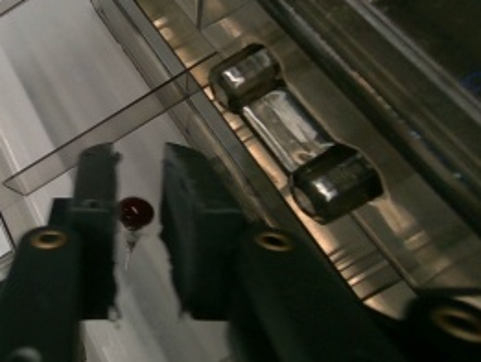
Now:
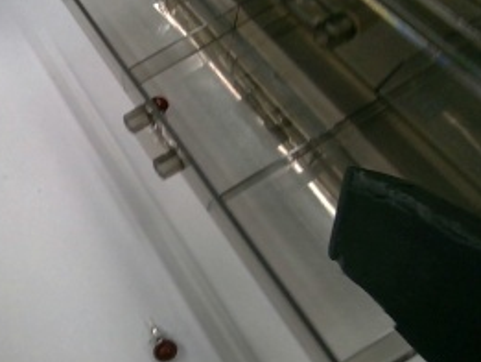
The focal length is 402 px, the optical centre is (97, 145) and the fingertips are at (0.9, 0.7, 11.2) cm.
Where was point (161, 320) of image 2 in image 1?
out of view
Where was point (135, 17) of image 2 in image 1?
[71, 53]
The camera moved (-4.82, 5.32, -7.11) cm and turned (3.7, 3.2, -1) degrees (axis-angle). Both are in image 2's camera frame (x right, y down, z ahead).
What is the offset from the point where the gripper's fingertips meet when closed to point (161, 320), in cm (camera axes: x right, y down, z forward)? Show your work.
Match in image 1: out of view, so can't triangulate
Depth by eye ≈ 19.0 cm
Right of the camera = (x - centre x) · depth / focal length = (161 - 97) · 19.0 / 402 = 3.0 cm
Down from the camera = (y - centre y) · depth / focal length = (320 - 145) · 19.0 / 402 = 8.3 cm
Offset = (right, down, depth) - fingertips = (3.0, 8.3, 19.0) - (0.9, 0.7, 11.2) = (2.1, 7.6, 7.8) cm
If I closed now, would that point be between the fingertips? no
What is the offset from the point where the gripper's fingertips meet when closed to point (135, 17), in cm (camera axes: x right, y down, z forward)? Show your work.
Match in image 1: (71, 53)
Lens distortion: small
Corrected for the turn = (71, 53) rotated by (-3.7, -3.2, 1) degrees = (50, 79)
Parallax in x = 50 - 135 = -85 px
Pixels from centre = 50 - 97 = -47 px
Depth = (focal length · move right - pixels from centre · move ahead) / parallax = (402 · (-4.82) - (-47) · (-7.11)) / (-85) = (-1937.64 - 334.17) / (-85) = -2271.81 / (-85) = 26.7 cm
Right of the camera = (x - centre x) · depth / focal length = (135 - 97) · 26.7 / 402 = 2.5 cm
Down from the camera = (y - centre y) · depth / focal length = (17 - 145) · 26.7 / 402 = -8.5 cm
Offset = (right, down, depth) - fingertips = (2.5, -8.5, 26.7) - (0.9, 0.7, 11.2) = (1.6, -9.2, 15.5) cm
If I closed now, would that point be between the fingertips? no
